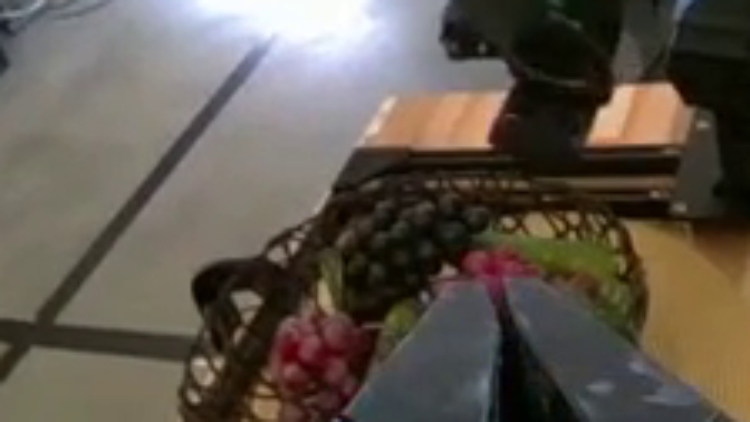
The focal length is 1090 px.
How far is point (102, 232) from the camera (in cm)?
275.4
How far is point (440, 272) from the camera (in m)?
0.765
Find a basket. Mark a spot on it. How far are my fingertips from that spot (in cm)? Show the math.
Where the fingertips would meet: at (489, 331), depth ≈ 11.0 cm
Basket: at (537, 209), depth ≈ 84.4 cm
Ahead = object depth − fingertip depth = 84.4 − 11.0 = 73.4 cm
Right of the fingertips ≈ 10.5 cm
Down from the fingertips ≈ 3.4 cm
Total distance = √(ahead² + right² + down²) = √(73.4² + 10.5² + 3.4²) = 74.2 cm
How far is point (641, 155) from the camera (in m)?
0.924
